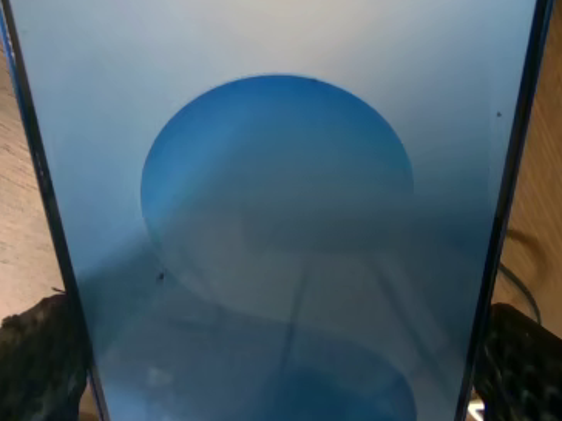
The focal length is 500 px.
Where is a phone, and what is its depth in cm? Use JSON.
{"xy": [275, 26], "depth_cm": 7.0}
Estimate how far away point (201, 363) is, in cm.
9.5
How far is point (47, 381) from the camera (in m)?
0.080
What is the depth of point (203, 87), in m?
0.073
